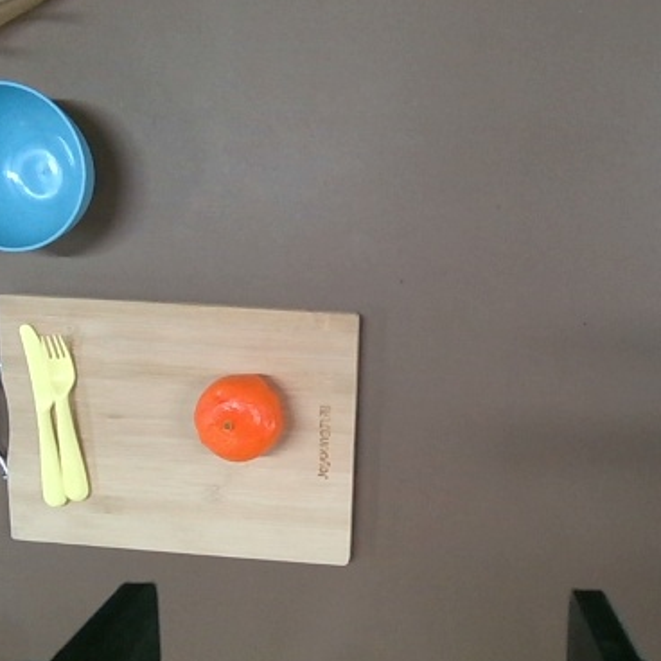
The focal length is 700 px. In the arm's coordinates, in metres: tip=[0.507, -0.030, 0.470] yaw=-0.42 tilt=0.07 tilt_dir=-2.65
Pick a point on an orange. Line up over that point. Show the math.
Orange: at (241, 421)
Spot straight below the gripper: (420, 357)
Offset right in the picture ≈ -0.148 m
Offset up in the picture ≈ -0.042 m
Picture right, in the arm's axes = (cos(yaw), sin(yaw)) = (cos(-0.42), sin(-0.42)) = (0.913, -0.408)
Picture up, in the arm's axes = (-sin(yaw), cos(yaw)) = (0.408, 0.913)
Move = offset right * picture right + offset up * picture up = -0.148 * (0.913, -0.408) + (-0.042) * (0.408, 0.913) = (-0.152, 0.022) m
New position = tip + move = (0.507, -0.030) + (-0.152, 0.022) = (0.355, -0.008) m
Distance to move = sqrt((-0.152)^2 + 0.022^2) = 0.154 m
Lined up before the move (within 0.02 m)? 0.154 >= 0.02, so no
